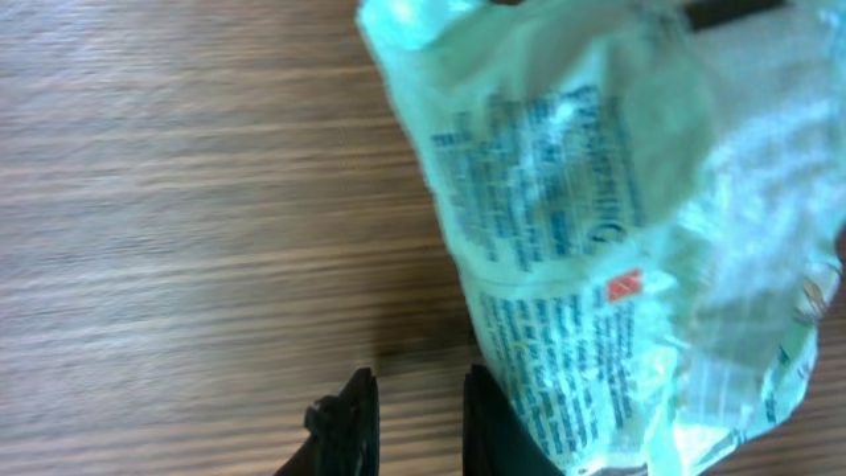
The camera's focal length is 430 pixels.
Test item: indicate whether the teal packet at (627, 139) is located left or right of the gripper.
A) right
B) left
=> A)
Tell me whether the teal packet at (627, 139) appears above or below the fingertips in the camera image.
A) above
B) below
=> A)
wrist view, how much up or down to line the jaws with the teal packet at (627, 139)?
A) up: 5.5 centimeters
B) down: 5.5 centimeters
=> A)
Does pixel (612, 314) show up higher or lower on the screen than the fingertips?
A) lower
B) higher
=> B)
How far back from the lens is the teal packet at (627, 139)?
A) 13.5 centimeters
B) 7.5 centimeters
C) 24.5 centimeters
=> B)
